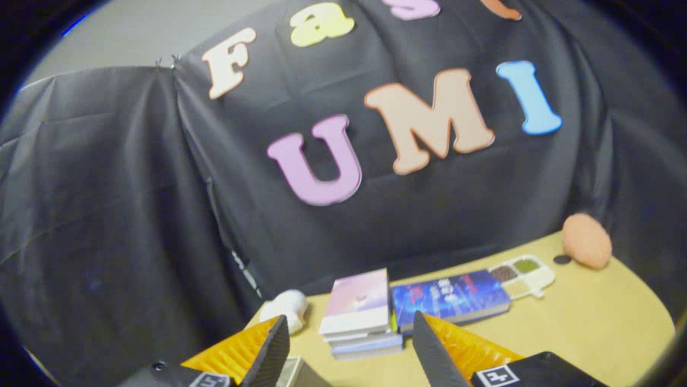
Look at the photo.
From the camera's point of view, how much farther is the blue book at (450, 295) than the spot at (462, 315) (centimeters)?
roughly 7.5 cm
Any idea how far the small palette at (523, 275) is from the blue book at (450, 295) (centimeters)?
roughly 22.0 cm
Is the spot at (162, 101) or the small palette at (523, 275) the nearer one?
the small palette at (523, 275)
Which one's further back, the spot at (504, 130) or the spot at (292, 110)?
the spot at (292, 110)
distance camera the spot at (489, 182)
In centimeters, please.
roughly 73.4 cm
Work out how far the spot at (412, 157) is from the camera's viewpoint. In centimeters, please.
roughly 78.2 cm
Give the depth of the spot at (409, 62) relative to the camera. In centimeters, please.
roughly 72.0 cm
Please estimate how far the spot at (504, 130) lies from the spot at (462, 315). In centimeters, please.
roughly 67.4 cm
